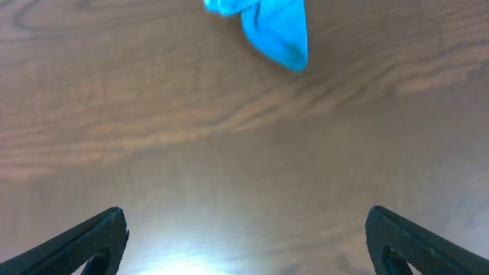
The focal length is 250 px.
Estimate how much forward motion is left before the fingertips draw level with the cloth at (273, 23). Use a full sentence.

In the pointing direction, the distance still to close between the jaws and the cloth at (273, 23) is 307 mm.

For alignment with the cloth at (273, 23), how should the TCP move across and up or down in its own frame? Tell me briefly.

Go 42 mm to the right and 72 mm up.

